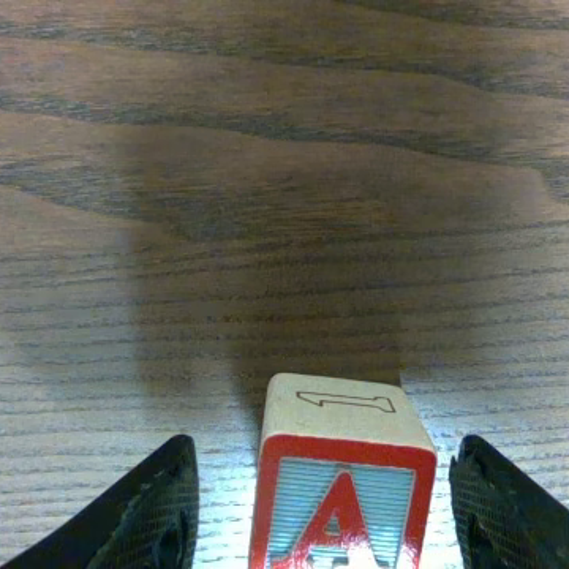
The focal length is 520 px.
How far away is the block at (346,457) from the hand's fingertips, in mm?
13 millimetres
